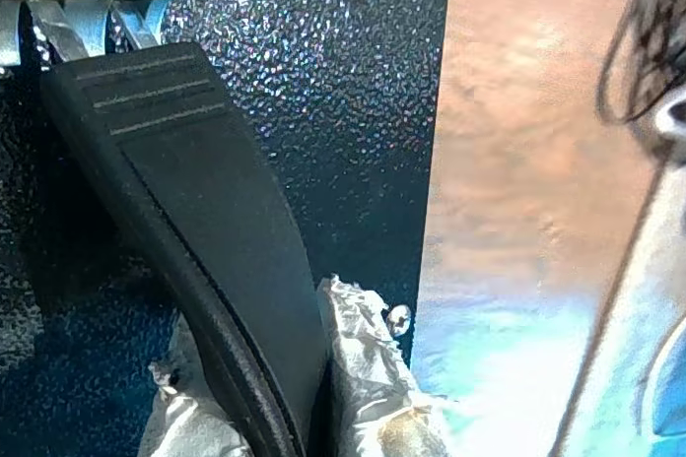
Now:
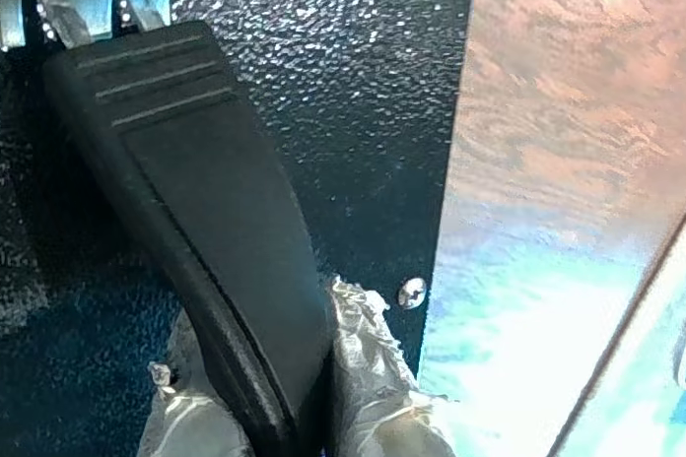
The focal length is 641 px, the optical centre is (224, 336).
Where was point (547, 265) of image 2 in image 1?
[486, 346]
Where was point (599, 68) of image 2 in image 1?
[501, 168]
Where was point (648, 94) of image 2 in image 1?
[553, 182]
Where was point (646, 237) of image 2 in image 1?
[583, 305]
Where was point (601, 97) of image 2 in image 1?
[509, 191]
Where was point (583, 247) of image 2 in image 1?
[519, 325]
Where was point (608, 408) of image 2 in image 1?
out of view
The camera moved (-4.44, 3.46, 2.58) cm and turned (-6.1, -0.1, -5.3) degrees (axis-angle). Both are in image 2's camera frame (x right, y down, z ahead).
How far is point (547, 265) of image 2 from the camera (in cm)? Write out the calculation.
In image 1: (486, 346)
Lens distortion: small
Without the rotation = (486, 346) rotated by (6.1, 0.1, 5.3) degrees = (489, 302)
Disparity in x = 489 - 547 = -58 px
Pixels from centre = 489 - 224 = 265 px
Depth = (focal length × move right - pixels from centre × move ahead) / disparity = (641 × (-4.44) - 265 × 2.58) / (-58) = (-2846.04 - 683.7) / (-58) = -3529.74 / (-58) = 60.9 cm
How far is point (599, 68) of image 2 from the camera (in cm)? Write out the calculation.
In image 1: (501, 168)
Lens distortion: small
Without the rotation = (501, 168) rotated by (6.1, 0.1, 5.3) degrees = (529, 120)
Disparity in x = 529 - 599 = -70 px
Pixels from centre = 529 - 224 = 305 px
Depth = (focal length × move right - pixels from centre × move ahead) / disparity = (641 × (-4.44) - 305 × 2.58) / (-70) = (-2846.04 - 786.9) / (-70) = -3632.94 / (-70) = 51.9 cm
